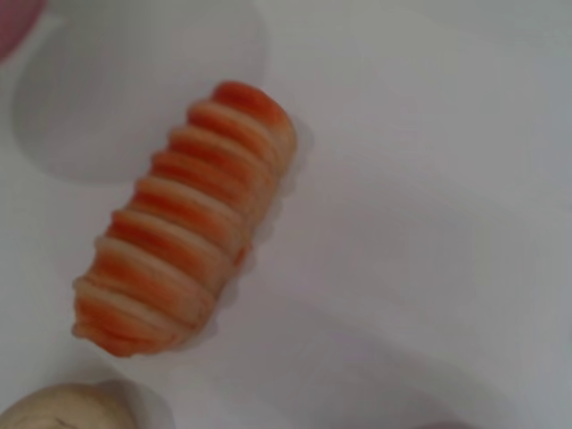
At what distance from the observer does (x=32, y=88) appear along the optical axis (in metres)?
0.32

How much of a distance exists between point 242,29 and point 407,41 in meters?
0.10

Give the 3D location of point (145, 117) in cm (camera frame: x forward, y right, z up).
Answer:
(30.3, -8.2, 5.5)

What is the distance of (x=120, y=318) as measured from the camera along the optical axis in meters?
0.21

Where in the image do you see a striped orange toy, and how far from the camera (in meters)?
(179, 233), 0.220 meters

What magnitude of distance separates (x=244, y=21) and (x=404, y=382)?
0.22 meters

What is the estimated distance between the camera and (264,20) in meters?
0.32

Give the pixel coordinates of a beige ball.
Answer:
(58, 409)

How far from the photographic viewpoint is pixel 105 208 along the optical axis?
0.29 metres

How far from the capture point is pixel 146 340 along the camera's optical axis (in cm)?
21.0

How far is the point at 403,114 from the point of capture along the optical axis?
0.949 ft

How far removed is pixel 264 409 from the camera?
24.0 cm

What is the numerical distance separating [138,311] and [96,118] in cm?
14.5

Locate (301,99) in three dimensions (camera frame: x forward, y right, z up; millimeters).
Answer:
(296, 5, 64)

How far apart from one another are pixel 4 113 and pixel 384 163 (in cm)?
22.1

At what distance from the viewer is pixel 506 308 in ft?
0.80
